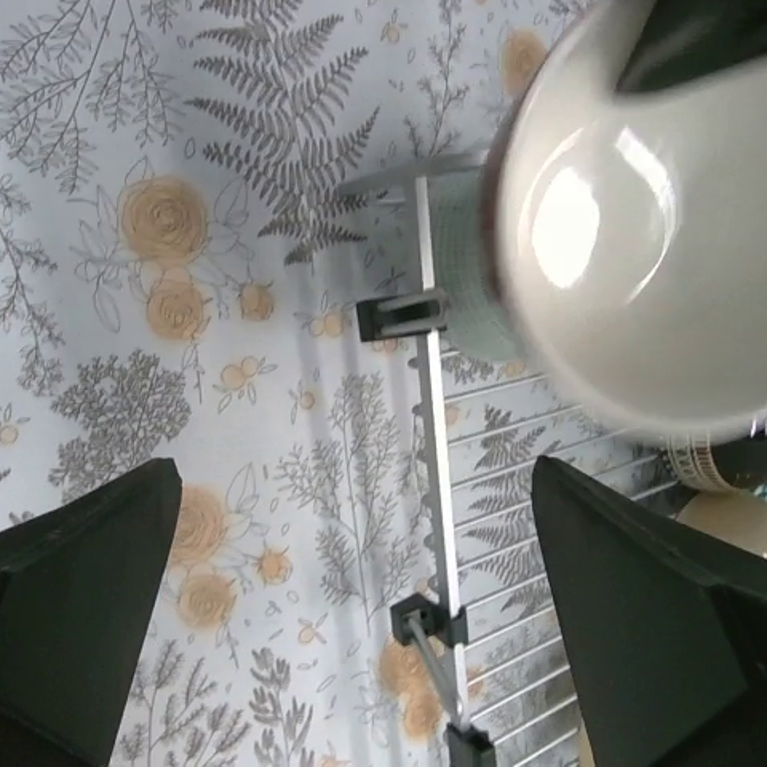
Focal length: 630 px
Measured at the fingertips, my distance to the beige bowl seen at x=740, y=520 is 36 cm.
